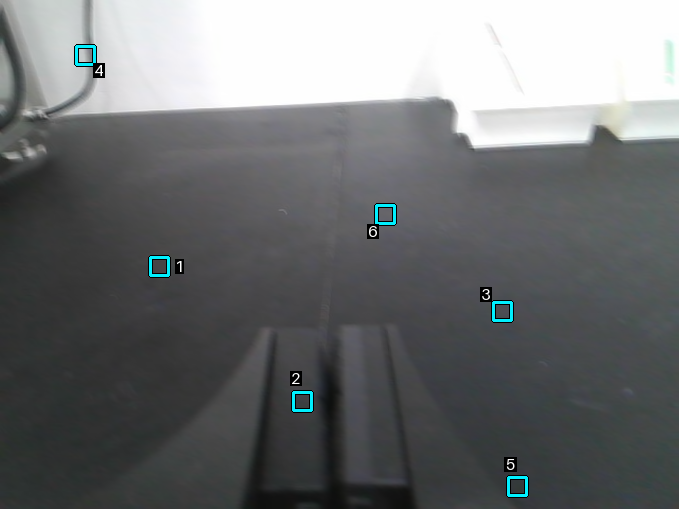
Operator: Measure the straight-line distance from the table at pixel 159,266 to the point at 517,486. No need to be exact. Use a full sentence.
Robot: The table at pixel 159,266 and the point at 517,486 sit about 314 millimetres from each other.
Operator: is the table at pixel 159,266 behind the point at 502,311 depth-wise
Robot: yes
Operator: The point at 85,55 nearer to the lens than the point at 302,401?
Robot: no
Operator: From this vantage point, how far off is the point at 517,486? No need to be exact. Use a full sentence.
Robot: The depth of the point at 517,486 is 253 millimetres.
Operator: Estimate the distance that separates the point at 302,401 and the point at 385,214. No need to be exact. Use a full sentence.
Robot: The actual distance between the point at 302,401 and the point at 385,214 is close to 407 millimetres.
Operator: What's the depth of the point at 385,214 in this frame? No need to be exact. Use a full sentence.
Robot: Looking through the camera, the point at 385,214 is about 490 millimetres away.
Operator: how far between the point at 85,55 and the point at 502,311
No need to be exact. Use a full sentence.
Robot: From the point at 85,55 to the point at 502,311 it is 716 millimetres.
